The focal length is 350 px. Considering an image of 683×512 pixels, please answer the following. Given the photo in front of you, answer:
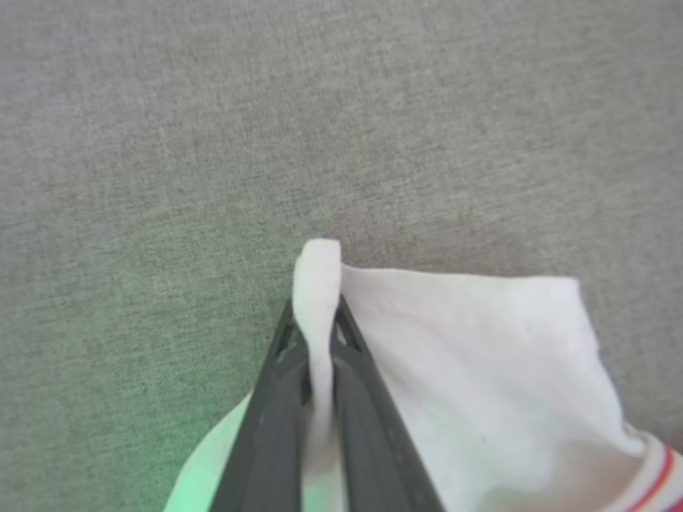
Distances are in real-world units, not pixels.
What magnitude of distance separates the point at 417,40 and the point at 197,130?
0.076 meters

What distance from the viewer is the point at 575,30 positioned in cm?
11.6

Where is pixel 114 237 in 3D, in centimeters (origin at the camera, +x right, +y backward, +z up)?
(-7.1, -10.4, 0.6)

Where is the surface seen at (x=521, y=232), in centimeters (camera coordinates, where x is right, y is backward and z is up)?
(5.7, -11.6, 0.8)

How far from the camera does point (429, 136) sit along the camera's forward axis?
11.3 centimetres

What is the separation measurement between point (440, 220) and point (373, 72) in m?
0.052

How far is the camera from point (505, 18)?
11.4 centimetres

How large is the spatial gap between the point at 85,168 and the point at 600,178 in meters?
0.165

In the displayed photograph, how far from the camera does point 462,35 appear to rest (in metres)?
0.112

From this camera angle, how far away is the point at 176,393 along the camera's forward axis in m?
0.106

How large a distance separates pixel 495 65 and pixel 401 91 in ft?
0.105

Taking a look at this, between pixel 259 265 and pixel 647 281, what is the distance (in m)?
0.128

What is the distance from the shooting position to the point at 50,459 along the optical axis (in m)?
0.103

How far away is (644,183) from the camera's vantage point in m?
0.118

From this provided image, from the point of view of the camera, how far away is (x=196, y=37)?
106mm

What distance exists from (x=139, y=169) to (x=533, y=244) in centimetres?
12.8

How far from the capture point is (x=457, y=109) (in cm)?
11.3

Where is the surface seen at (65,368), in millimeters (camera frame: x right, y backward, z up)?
(-85, -102, -35)
